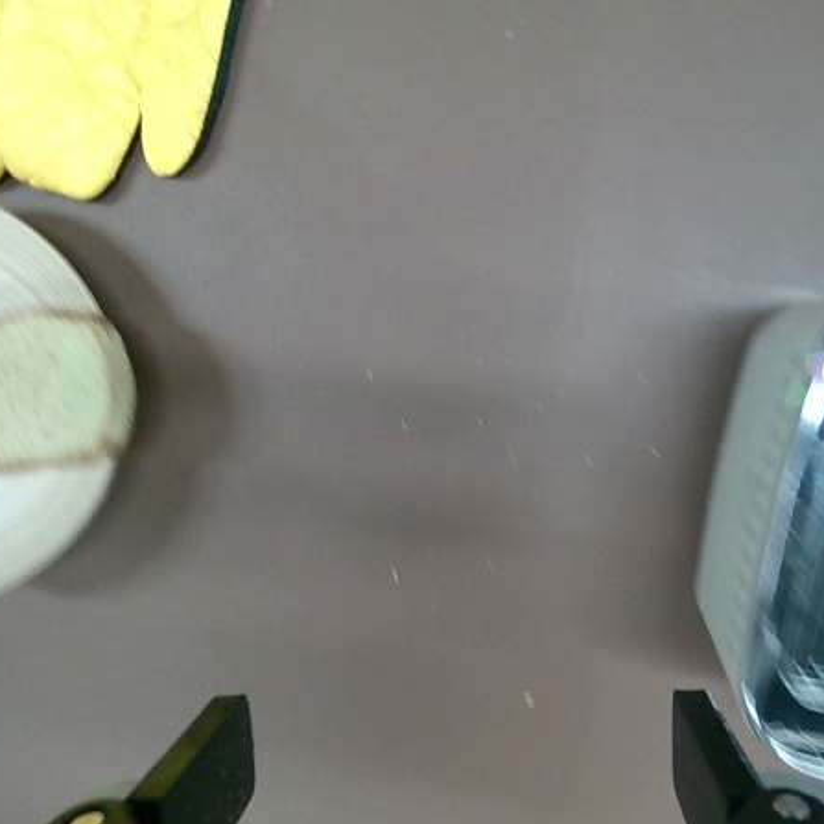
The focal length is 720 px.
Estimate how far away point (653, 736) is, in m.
0.547
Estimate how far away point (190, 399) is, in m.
0.552
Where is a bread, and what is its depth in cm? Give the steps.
Pixel: (45, 391)
Endpoints: (35, 313), (48, 466)
Span in the image = √((48 − 35)² + (466 − 313)²) = 154 px
True span ≈ 11.5 cm
Distance from the camera = focal length × true span ÷ span in the image = 720 × 11.5 ÷ 154 = 53.8 cm
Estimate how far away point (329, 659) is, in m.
0.568
